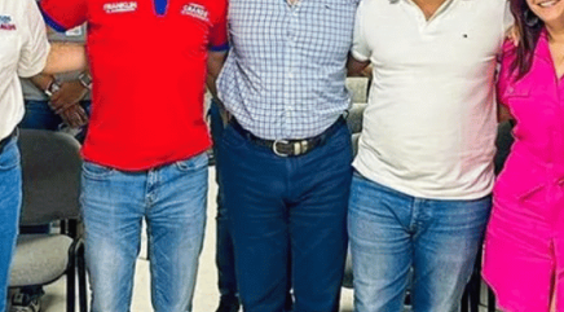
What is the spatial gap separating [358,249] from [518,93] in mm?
636

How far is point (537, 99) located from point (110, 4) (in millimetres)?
1155

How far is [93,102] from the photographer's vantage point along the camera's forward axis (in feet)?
9.95

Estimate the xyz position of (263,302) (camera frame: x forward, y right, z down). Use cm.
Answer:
(321, -6, 43)

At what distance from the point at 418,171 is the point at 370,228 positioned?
22 centimetres

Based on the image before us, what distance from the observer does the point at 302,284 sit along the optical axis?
319cm

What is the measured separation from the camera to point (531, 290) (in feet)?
9.14

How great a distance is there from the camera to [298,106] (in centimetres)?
301

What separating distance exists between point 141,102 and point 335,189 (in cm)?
61

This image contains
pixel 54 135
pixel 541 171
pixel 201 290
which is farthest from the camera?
pixel 201 290

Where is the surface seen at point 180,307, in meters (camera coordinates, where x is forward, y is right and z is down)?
(3.11, -0.29, 0.43)

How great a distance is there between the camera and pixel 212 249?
18.9ft

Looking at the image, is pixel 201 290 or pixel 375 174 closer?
pixel 375 174

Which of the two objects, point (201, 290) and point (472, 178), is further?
point (201, 290)

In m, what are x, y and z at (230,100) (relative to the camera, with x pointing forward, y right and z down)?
(3.10, -0.15, -0.16)

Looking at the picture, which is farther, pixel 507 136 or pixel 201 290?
pixel 201 290

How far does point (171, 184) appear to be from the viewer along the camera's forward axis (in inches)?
117

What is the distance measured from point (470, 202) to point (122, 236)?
955 mm

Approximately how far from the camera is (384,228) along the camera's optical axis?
118 inches

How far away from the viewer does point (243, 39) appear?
3.04 meters

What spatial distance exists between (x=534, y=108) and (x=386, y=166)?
45 cm

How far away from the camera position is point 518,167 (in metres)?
2.81

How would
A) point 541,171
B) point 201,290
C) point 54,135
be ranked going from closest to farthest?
1. point 541,171
2. point 54,135
3. point 201,290
